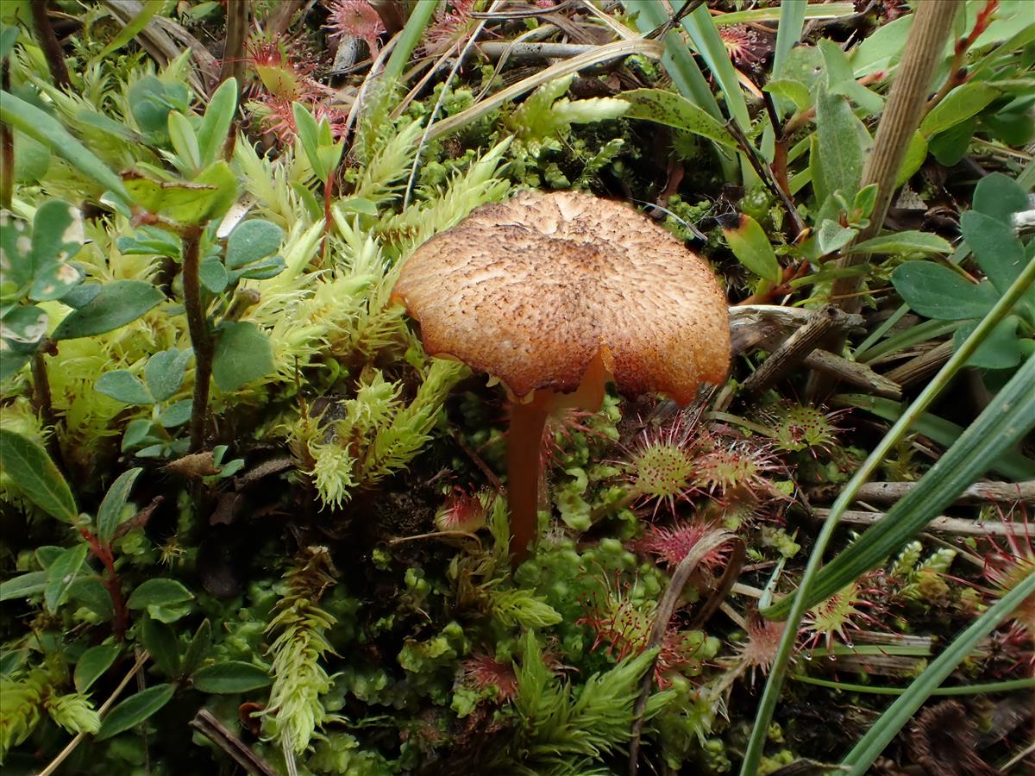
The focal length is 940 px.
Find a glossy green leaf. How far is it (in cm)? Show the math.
Pixel: (674, 114)
Edge pixels: (617, 94), (736, 140)
Size in the image = √((736 − 617)² + (140 − 94)²) = 128 px
Real size ≈ 1.5 cm
Depth = focal length × real size ÷ size in the image = 940 × 1.5 ÷ 128 = 11.0 cm
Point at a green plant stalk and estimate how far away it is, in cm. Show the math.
Pixel: (196, 332)
Edge pixels: (191, 227), (200, 448)
Size in the image = √((200 − 191)² + (448 − 227)²) = 221 px
Real size ≈ 1.8 cm
Depth = focal length × real size ÷ size in the image = 940 × 1.8 ÷ 221 = 7.7 cm
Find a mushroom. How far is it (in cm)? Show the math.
Pixel: (566, 316)
Edge pixels: (392, 297), (728, 328)
Size in the image = √((728 − 392)² + (328 − 297)²) = 337 px
Real size ≈ 3.0 cm
Depth = focal length × real size ÷ size in the image = 940 × 3.0 ÷ 337 = 8.4 cm
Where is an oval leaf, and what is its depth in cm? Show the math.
Pixel: (941, 291)
Edge pixels: (891, 276), (990, 307)
Size in the image = √((990 − 891)² + (307 − 276)²) = 104 px
Real size ≈ 1.1 cm
Depth = focal length × real size ÷ size in the image = 940 × 1.1 ÷ 104 = 9.9 cm
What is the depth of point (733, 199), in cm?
12.6
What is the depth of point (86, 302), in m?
0.075
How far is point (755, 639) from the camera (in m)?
0.099
